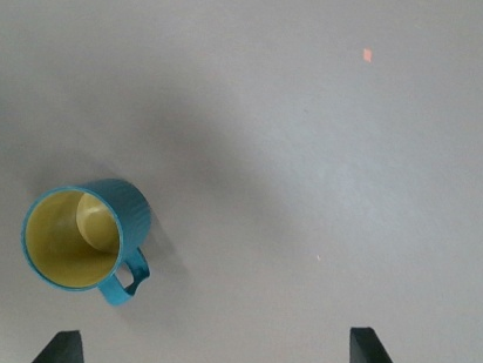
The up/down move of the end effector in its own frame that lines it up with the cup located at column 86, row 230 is 1.2 inches down.
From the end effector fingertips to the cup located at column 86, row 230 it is 12.2 inches.
